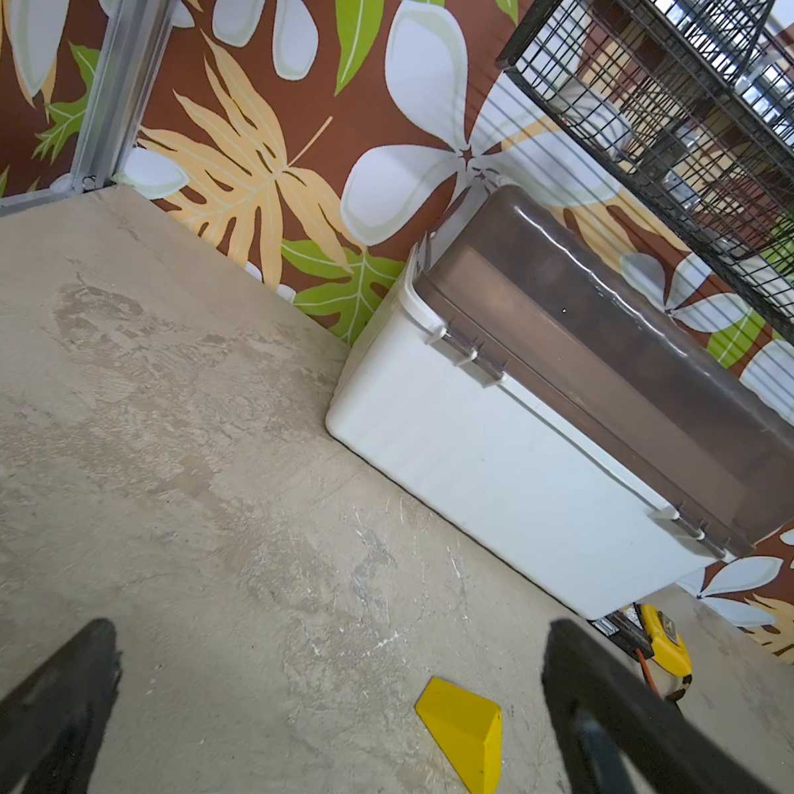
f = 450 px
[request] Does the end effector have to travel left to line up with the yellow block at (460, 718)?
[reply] no
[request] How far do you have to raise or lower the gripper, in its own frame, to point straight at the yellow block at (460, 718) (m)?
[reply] Shift 0.176 m down.
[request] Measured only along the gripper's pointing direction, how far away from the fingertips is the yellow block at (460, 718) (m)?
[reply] Around 0.085 m forward.
